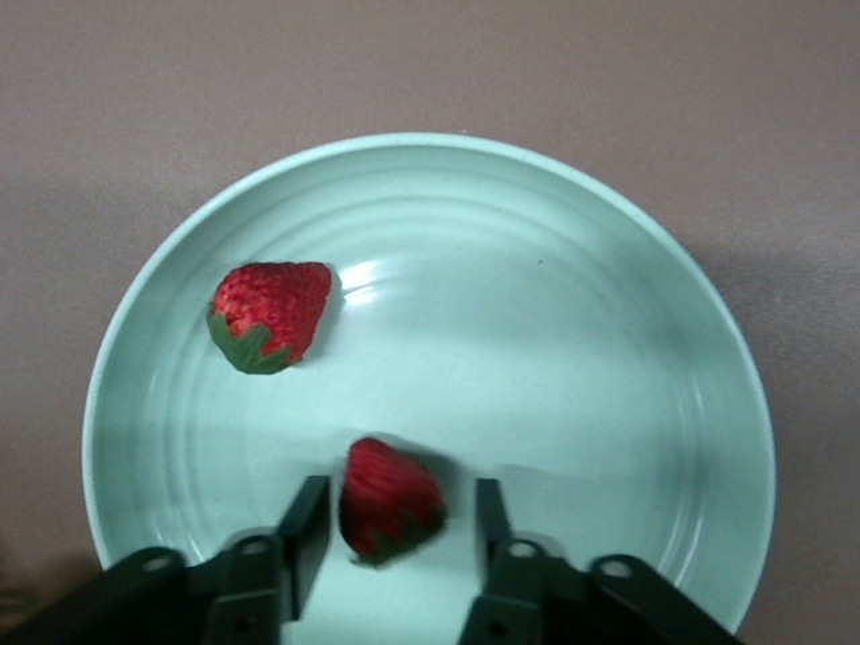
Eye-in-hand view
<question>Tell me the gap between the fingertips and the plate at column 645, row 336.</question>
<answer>about 9 centimetres</answer>
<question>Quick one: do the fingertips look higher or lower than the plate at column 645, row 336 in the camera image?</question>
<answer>lower</answer>
